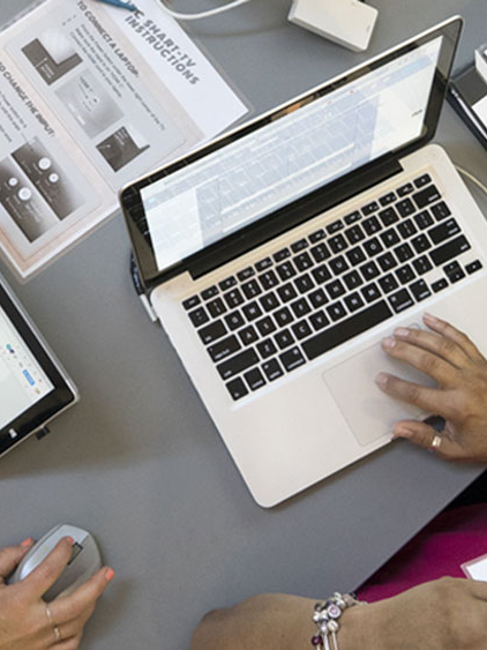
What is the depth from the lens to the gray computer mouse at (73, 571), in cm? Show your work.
Opposite edges: (12, 584), (77, 526)
Actual size across the view ~ 9.9 cm
Size in pixels = sqrt((77 - 12)**2 + (584 - 526)**2) = 87 px
Focal length ~ 730 px
Distance from the camera = focal length * actual size / size in pixels = 730 * 9.9 / 87 = 83.1 cm
